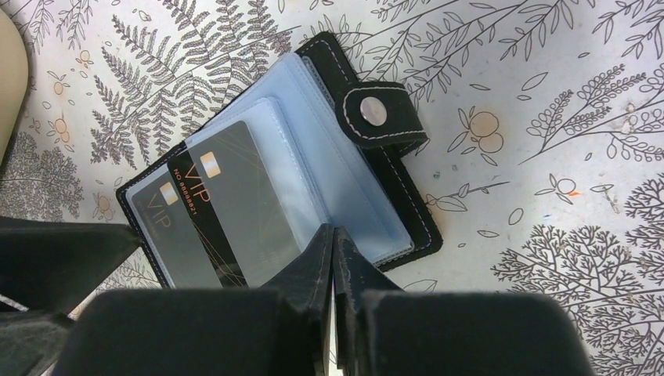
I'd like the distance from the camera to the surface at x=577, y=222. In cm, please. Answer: I'd estimate 12.2 centimetres.
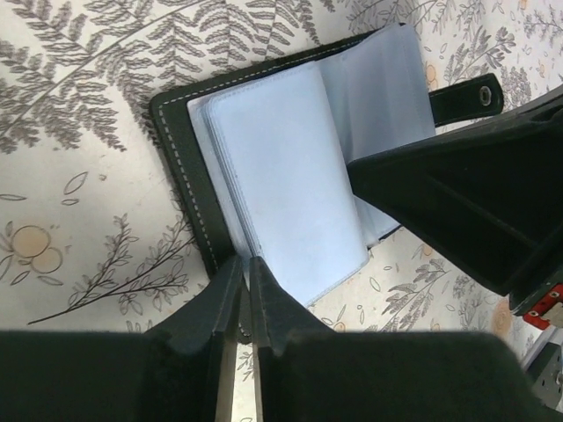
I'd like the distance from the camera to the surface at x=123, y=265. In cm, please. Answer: I'd estimate 12.5 centimetres.
